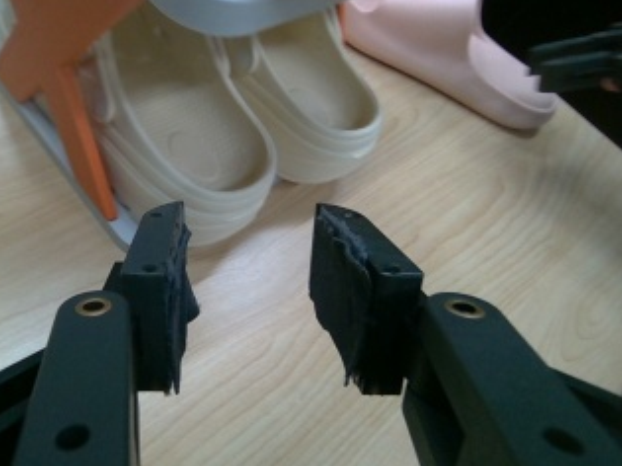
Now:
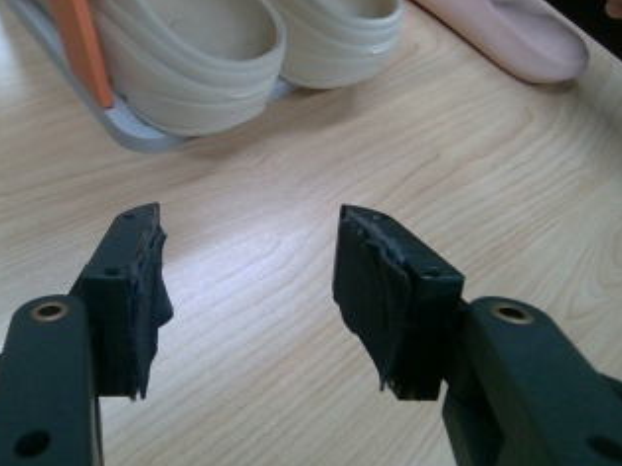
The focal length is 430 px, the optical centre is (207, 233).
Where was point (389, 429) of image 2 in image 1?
out of view
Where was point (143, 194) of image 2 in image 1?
hidden
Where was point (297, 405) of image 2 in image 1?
out of view
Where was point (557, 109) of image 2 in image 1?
[527, 176]
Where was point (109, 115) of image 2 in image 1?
[113, 226]
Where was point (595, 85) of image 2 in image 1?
[561, 148]
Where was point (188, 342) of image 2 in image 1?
[192, 451]
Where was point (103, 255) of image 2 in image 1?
on the gripper
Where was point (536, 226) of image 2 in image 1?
[506, 303]
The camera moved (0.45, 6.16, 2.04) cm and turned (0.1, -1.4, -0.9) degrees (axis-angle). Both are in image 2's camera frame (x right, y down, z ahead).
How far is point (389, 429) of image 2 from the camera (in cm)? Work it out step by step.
In image 1: out of view, so can't triangulate
Estimated depth ≈ 20.0 cm
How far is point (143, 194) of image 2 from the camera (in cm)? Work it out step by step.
In image 1: hidden, so can't triangulate
Estimated depth ≈ 23.2 cm
